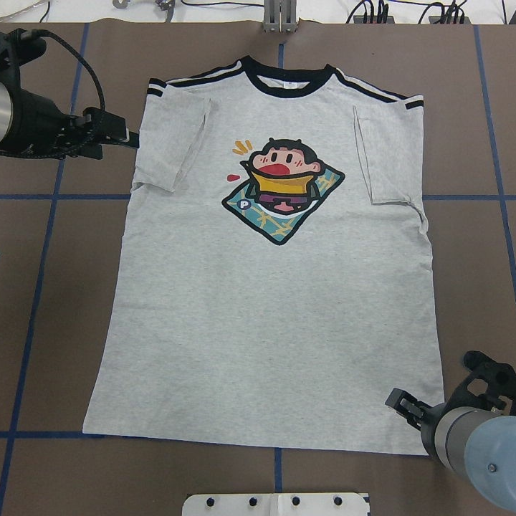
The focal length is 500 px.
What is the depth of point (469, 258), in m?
0.86
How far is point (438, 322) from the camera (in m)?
0.82
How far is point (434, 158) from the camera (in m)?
0.93
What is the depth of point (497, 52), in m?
1.02
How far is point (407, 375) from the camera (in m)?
0.79
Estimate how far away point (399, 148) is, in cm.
92.9
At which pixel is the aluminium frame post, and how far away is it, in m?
(280, 16), 0.992 m
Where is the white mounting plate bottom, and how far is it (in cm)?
(197, 504), 71.1 cm
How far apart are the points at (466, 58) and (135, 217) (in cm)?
72.7
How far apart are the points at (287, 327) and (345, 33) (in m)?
0.62
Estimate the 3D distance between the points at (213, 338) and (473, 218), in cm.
49.9
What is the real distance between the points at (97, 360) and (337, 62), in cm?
71.6
